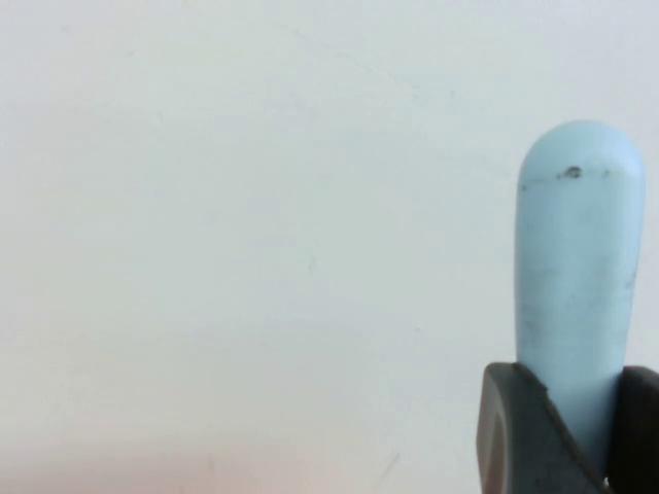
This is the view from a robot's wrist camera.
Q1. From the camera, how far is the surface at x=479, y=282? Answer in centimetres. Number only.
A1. 34.5

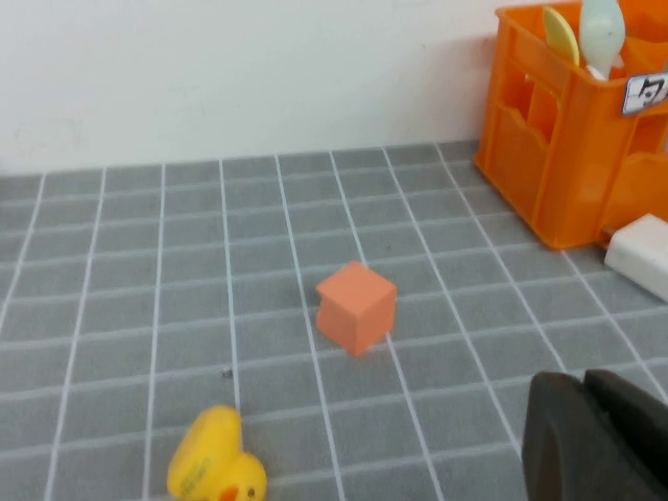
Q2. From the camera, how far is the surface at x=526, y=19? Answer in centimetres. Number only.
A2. 48.2

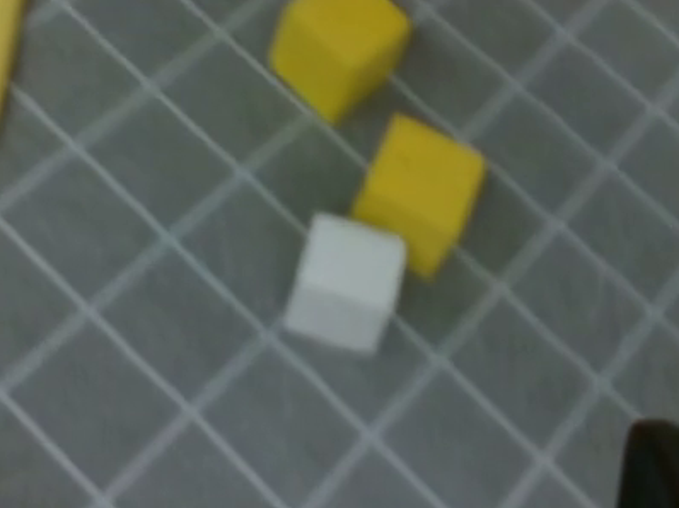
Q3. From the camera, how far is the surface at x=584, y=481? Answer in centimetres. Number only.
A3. 37.6

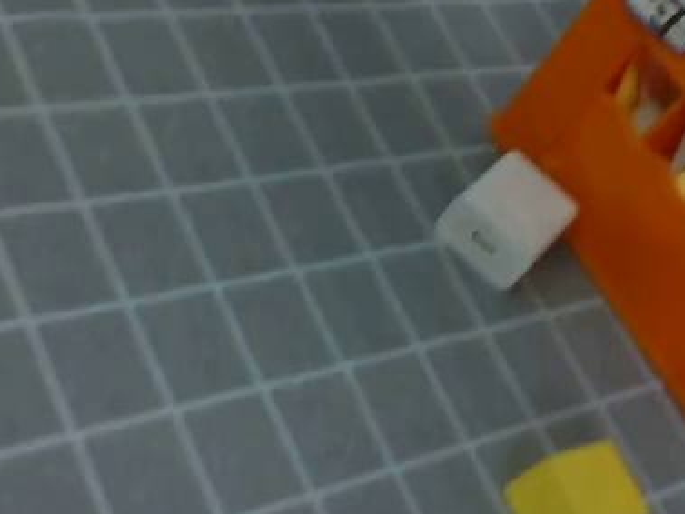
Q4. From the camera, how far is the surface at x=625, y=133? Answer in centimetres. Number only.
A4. 51.0

